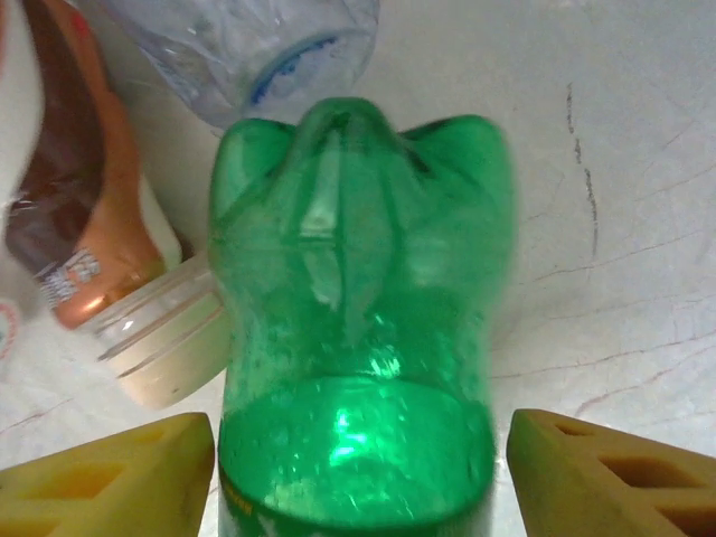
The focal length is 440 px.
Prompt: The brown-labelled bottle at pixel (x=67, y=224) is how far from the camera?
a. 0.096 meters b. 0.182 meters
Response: a. 0.096 meters

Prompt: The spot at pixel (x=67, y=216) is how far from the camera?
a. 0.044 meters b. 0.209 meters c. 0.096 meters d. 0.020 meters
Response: c. 0.096 meters

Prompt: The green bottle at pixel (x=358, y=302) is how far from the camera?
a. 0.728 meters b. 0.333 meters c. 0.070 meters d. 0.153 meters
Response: c. 0.070 meters

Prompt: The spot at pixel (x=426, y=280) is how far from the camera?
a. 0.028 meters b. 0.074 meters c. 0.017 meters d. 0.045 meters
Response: b. 0.074 meters

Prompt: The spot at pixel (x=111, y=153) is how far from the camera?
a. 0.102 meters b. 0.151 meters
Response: a. 0.102 meters

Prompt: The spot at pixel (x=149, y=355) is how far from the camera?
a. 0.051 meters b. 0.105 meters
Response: b. 0.105 meters

